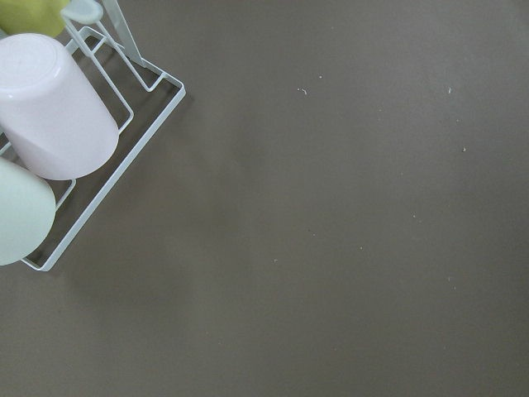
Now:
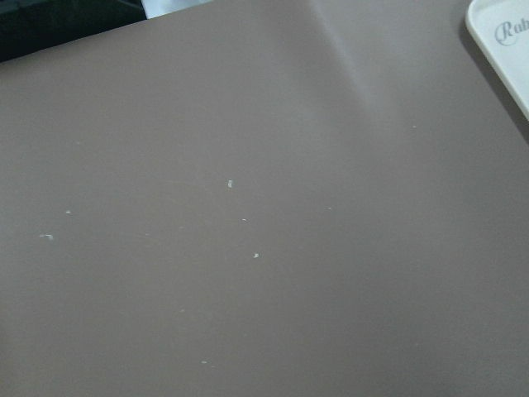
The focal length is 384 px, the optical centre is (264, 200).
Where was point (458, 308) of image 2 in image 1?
out of view
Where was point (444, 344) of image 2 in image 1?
out of view
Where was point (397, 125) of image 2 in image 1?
out of view
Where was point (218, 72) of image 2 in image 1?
out of view
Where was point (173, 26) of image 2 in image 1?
out of view
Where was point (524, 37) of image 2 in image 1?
out of view
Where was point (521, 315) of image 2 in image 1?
out of view
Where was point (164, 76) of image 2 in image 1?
out of view
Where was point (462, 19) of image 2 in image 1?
out of view
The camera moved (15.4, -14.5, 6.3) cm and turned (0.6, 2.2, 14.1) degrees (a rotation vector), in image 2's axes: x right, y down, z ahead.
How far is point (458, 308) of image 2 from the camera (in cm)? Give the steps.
Same point in image 1: out of view, so can't triangulate
Estimated depth ≈ 35.0 cm
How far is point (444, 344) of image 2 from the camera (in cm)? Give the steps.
Same point in image 1: out of view, so can't triangulate
Estimated depth ≈ 34.1 cm
